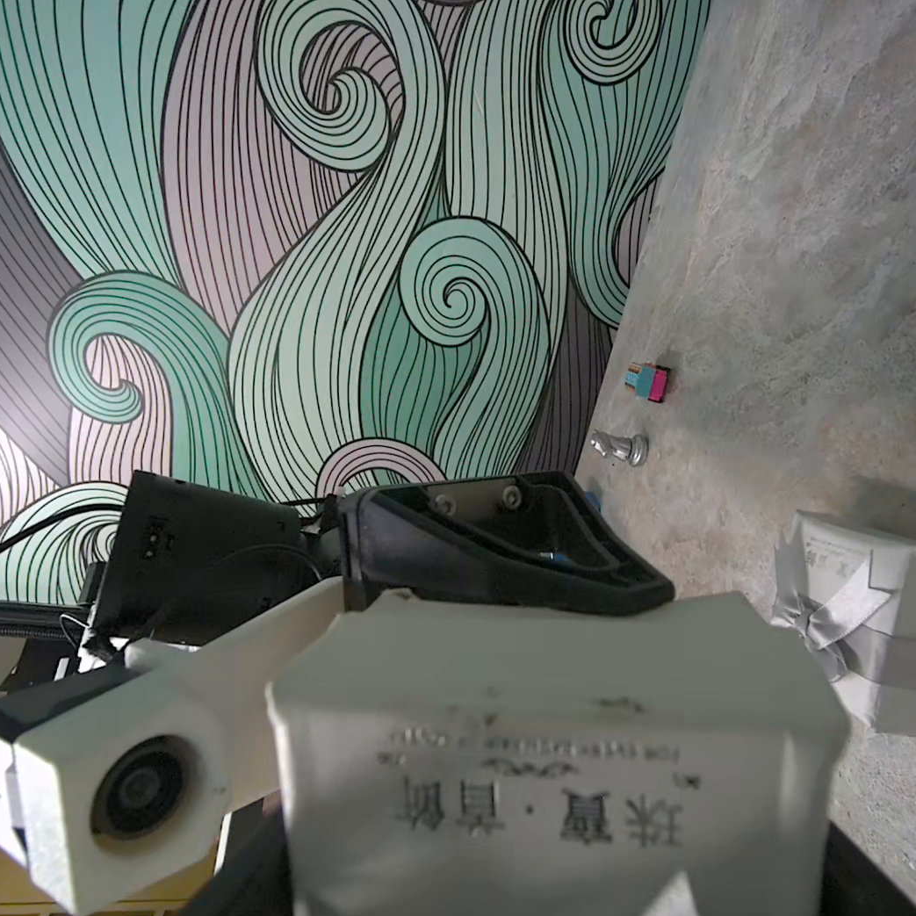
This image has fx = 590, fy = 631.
[request] How far does the hand need to go straight ahead to be even with the white box at (893, 620)? A rough figure will do. Tell me briefly.
[reply] Around 0.13 meters to go.
[request] Is the white box at (893, 620) leftwards compared to the claw?
[reply] no
